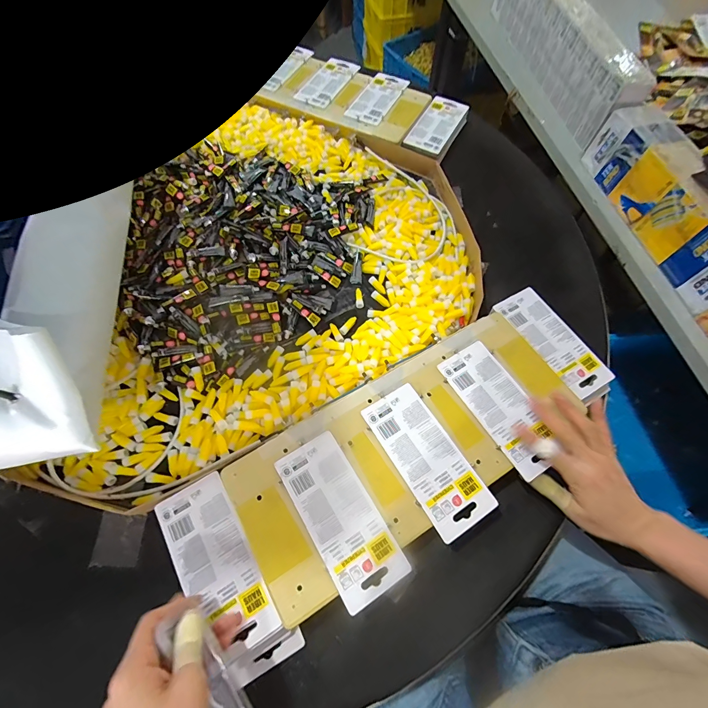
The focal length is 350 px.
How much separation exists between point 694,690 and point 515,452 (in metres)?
0.20

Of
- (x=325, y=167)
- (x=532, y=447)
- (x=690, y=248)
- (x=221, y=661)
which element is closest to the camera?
(x=221, y=661)

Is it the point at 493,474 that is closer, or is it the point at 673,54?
the point at 493,474

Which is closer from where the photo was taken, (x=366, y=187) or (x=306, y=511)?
(x=306, y=511)

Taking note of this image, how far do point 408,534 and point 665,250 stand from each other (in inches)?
21.69

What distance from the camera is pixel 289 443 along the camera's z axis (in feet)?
1.25

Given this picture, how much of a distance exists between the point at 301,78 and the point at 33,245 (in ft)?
1.88

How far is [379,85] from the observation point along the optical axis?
661 mm

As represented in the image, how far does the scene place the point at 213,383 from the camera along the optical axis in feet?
1.41

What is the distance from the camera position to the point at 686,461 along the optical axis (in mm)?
691

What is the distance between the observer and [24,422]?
283 mm

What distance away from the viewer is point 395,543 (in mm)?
338

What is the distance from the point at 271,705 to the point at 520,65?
44.31 inches

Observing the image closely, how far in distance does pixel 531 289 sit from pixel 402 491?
332mm

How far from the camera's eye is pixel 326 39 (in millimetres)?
2177

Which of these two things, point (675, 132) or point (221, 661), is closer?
point (221, 661)

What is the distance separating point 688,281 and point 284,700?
70.4cm

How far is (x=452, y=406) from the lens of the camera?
0.40 m

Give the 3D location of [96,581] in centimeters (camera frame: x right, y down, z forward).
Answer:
(-26.0, 22.9, 34.9)

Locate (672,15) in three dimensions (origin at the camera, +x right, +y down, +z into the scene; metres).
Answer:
(0.746, -0.793, 0.812)

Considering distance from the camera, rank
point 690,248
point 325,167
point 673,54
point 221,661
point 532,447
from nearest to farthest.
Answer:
1. point 221,661
2. point 532,447
3. point 690,248
4. point 325,167
5. point 673,54

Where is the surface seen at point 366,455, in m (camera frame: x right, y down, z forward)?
(0.013, 0.110, 0.374)

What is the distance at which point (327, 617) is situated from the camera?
34.2 centimetres
